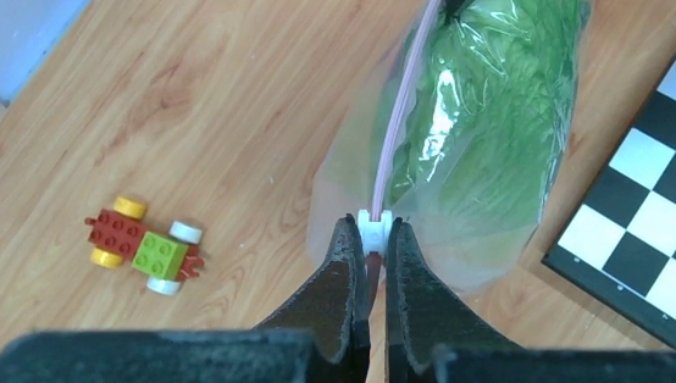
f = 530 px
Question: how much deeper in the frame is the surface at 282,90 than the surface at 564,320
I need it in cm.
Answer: Approx. 10 cm

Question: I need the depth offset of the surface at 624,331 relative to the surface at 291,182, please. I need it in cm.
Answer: Approx. -9 cm

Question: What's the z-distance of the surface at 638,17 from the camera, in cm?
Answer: Approx. 43 cm

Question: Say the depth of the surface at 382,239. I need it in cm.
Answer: Approx. 13 cm

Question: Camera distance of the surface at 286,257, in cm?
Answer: Approx. 48 cm

